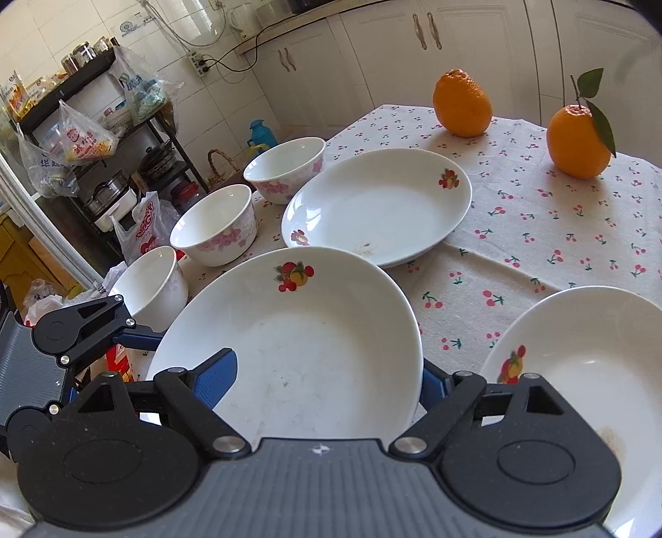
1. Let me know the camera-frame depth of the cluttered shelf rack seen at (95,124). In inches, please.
Somewhere near 35.6 inches.
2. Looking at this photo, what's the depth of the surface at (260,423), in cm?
The camera is 15.0 centimeters from the surface at (260,423).
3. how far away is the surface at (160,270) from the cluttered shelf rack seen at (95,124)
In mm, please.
They're about 1147 millimeters apart.
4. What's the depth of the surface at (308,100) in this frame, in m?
The depth is 1.488 meters.
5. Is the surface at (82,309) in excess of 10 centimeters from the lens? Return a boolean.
true
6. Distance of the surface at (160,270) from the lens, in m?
Depth: 0.333 meters.
